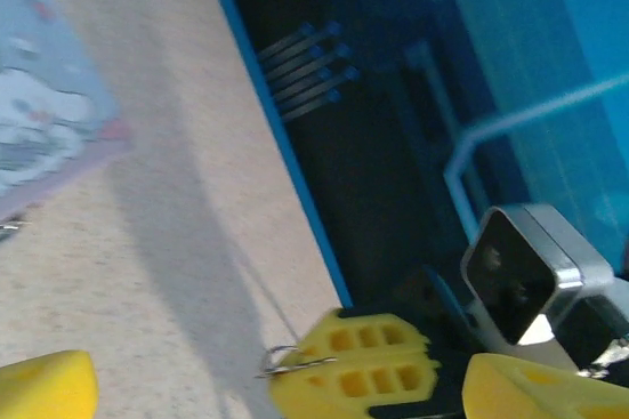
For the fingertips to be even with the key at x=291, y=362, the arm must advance six centimetres.
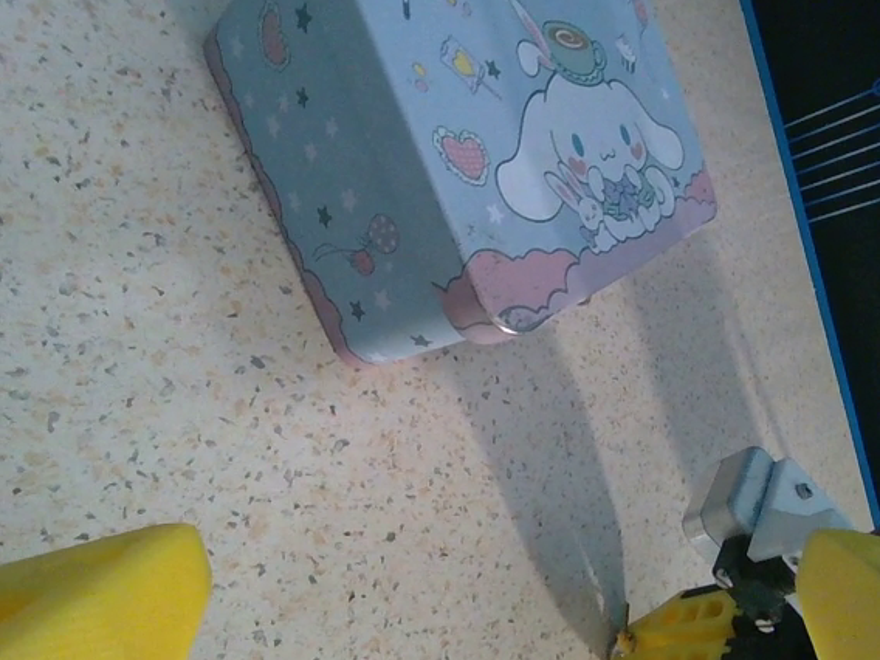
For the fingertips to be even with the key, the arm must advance eleven centimetres.
